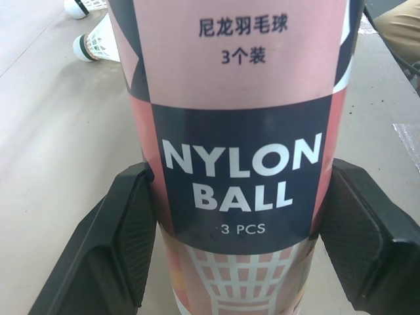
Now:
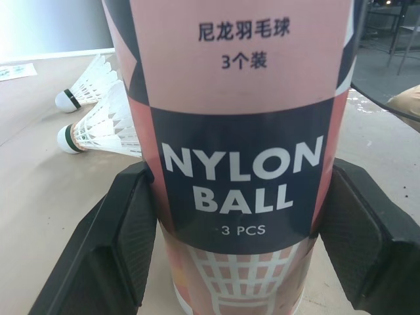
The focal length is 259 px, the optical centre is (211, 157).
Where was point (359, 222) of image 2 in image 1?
on the gripper
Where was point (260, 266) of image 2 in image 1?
moved
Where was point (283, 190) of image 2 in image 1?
moved
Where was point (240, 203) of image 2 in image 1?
moved
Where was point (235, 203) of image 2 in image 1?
moved
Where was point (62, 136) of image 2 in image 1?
[77, 46]
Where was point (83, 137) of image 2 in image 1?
[95, 47]
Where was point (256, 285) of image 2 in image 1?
moved
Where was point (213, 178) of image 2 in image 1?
moved
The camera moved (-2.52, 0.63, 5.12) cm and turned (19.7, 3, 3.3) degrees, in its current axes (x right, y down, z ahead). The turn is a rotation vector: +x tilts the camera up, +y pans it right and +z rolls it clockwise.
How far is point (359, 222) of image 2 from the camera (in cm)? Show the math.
Match in image 1: it moves with the camera, so can't triangulate
Estimated depth ≈ 6.2 cm
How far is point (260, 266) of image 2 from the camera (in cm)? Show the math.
Match in image 1: it moved, so can't triangulate
Estimated depth ≈ 7.4 cm
